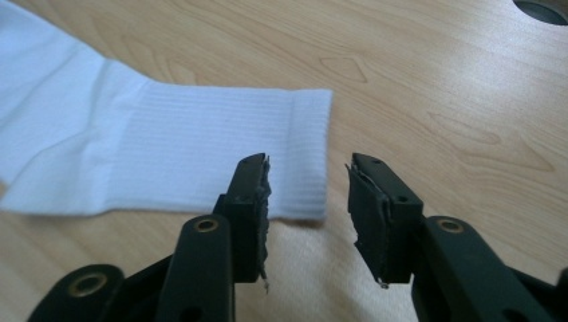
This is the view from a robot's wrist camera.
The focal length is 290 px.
Query: If you stretched a string from the spot at pixel (x=377, y=197) straight to the spot at pixel (x=314, y=251), how long would it be, in m? Tell me briefly.
Result: 0.055 meters
Query: please estimate depth for the spot at pixel (x=160, y=137)
In m, please. Tell me briefly.
Result: Roughly 0.147 meters.
Query: Give the depth of the spot at pixel (x=252, y=231) relative to the camera. In m, please. Tell me briefly.
Result: Maybe 0.075 meters.
Query: What's the distance from my viewpoint to the spot at pixel (x=248, y=250), in m? Tell me briefly.
Result: It's 0.076 meters away.
Query: is the spot at pixel (x=210, y=54) behind the spot at pixel (x=377, y=197) depth-wise
Result: Yes
Query: Give me the depth of the spot at pixel (x=493, y=99). In m, please. Tell me briefly.
Result: Close to 0.156 meters.
Query: What distance is the spot at pixel (x=314, y=251) from the camera at, in m? Tell me briefly.
Result: About 0.123 meters.
Query: What's the spatial distance between the spot at pixel (x=493, y=99) and the spot at pixel (x=248, y=250), in m? Tell me briefly.
Result: My estimate is 0.158 meters.
